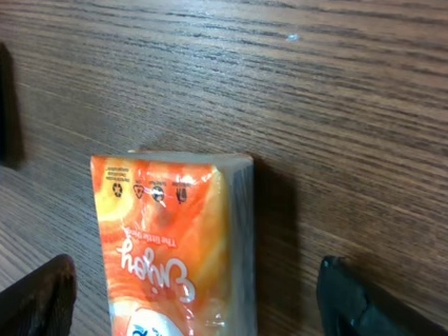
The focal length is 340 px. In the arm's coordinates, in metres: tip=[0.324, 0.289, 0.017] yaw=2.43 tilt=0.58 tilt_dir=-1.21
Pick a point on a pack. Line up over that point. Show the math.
Pack: at (174, 241)
Where the gripper would land: (196, 271)
Gap right in the picture: about -0.007 m
Gap up in the picture: about 0.008 m
Picture right, in the arm's axes = (cos(yaw), sin(yaw)) = (cos(2.43), sin(2.43)) = (-0.757, 0.653)
Picture up, in the arm's axes = (-sin(yaw), cos(yaw)) = (-0.653, -0.757)
Move = gap right * picture right + gap up * picture up = -0.007 * (-0.757, 0.653) + 0.008 * (-0.653, -0.757) = (0.000, -0.011) m
Target = tip + move = (0.324, 0.289) + (0.000, -0.011) = (0.324, 0.278) m
Length of the move = sqrt(0.000^2 + (-0.011)^2) = 0.011 m
Lined up before moving (within 0.02 m)? 0.011 < 0.02, so yes
